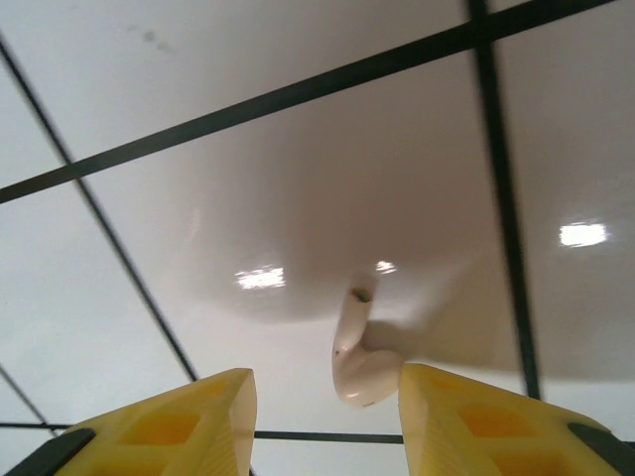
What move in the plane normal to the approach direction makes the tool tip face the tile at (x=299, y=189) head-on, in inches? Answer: left 0.2, then up 1.7
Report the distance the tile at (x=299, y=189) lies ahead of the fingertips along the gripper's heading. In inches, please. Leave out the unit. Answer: 0.5
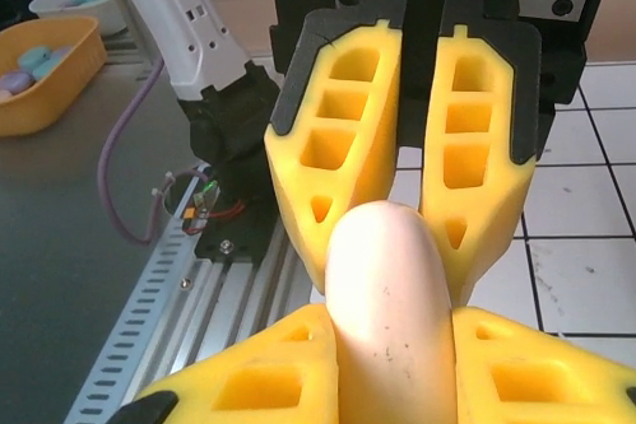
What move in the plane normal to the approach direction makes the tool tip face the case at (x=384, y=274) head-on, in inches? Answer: left 0.1, then up 0.7
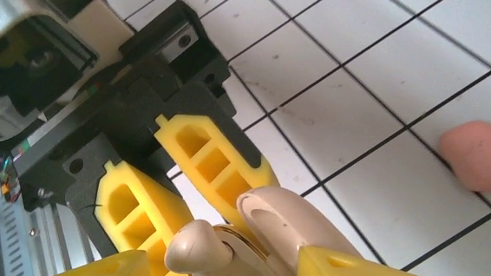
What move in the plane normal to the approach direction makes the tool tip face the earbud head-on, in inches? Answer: left 0.3, then up 0.2
